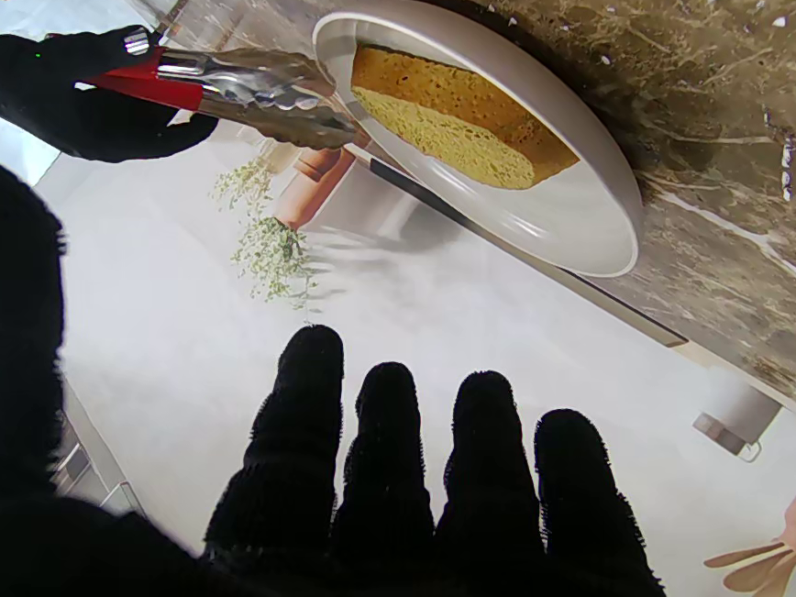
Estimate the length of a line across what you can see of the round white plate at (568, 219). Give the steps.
Physical size ≈ 19.7 cm
Opposite edges: (329, 15), (638, 236)
Size in pixels = sqrt((638 - 329)^2 + (236 - 15)^2) = 380 px
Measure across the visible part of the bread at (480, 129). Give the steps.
Physical size ≈ 14.5 cm
Opposite edges: (354, 62), (559, 171)
Size in pixels = sqrt((559 - 354)^2 + (171 - 62)^2) = 232 px
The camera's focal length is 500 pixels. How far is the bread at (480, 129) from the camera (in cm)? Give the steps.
Depth = focal length * physical size / size in pixels = 500 * 14.5 / 232 = 31.2 cm
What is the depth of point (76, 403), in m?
0.895
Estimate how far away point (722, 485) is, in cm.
51.3
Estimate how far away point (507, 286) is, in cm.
66.7
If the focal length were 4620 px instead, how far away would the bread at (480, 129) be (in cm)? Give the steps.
Depth = focal length * physical size / size in pixels = 4620 * 14.5 / 232 = 288.8 cm
